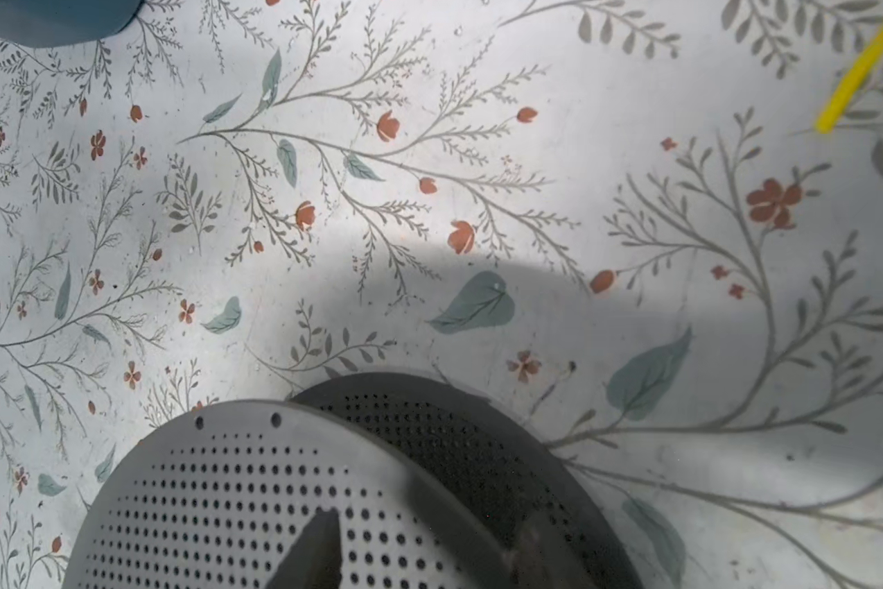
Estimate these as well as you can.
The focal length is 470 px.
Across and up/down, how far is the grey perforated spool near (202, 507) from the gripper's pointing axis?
The alignment correction needed for the grey perforated spool near (202, 507) in the gripper's frame is 0.063 meters to the left and 0.028 meters down.
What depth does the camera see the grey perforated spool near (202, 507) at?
From where the picture was taken, the grey perforated spool near (202, 507) is about 0.133 meters away.
